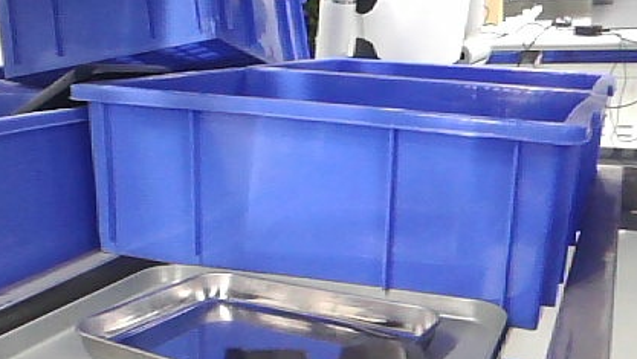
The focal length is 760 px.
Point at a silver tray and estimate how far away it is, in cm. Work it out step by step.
Position in the image: (170, 336)
Edge pixels: (78, 331), (431, 335)
Span in the image = √((431 − 78)² + (335 − 331)²) = 353 px
Real span ≈ 27.0 cm
Distance = focal length × real span / span in the image = 760 × 27.0 / 353 = 58.1 cm
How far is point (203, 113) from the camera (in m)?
0.692
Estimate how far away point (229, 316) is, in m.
0.650
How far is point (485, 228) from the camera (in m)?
0.613
